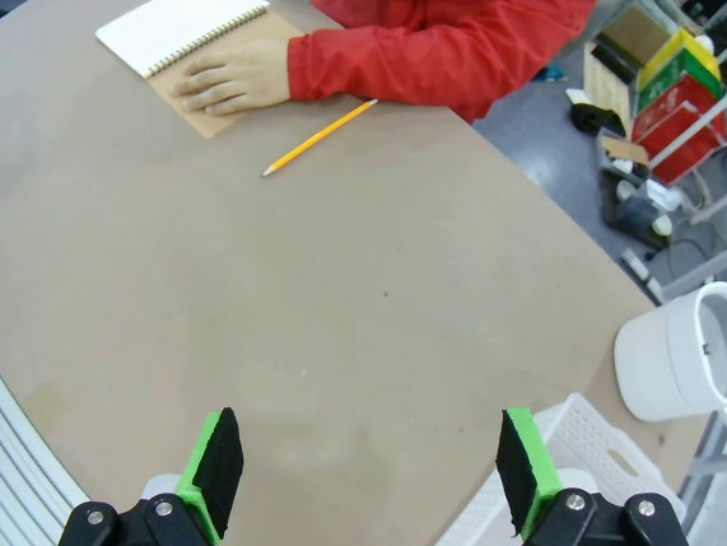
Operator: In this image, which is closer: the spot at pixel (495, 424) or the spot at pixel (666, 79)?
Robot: The spot at pixel (495, 424) is nearer.
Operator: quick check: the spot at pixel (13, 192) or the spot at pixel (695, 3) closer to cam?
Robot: The spot at pixel (13, 192) is nearer the lens.
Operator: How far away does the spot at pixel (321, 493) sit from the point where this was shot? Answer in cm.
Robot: Estimated at 37.8cm.
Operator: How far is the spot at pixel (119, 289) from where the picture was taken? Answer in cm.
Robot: 40.6cm.
